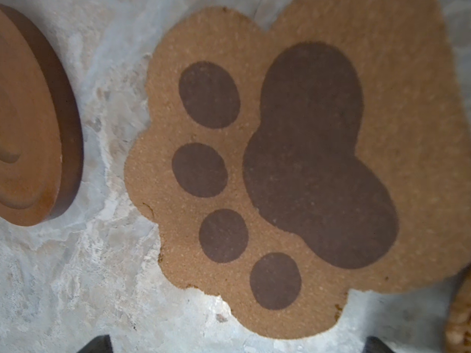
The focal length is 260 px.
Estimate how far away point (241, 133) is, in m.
0.089
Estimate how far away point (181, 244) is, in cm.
11.4
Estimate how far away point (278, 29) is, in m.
0.078
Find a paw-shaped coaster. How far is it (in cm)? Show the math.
Pixel: (303, 177)
Opposite edges: (136, 206), (463, 114)
Size in pixels = √((463 − 136)² + (206 − 114)²) = 340 px
Physical size ≈ 11.8 cm
Depth = focal length × physical size ÷ size in pixels = 260 × 11.8 ÷ 340 = 9.0 cm
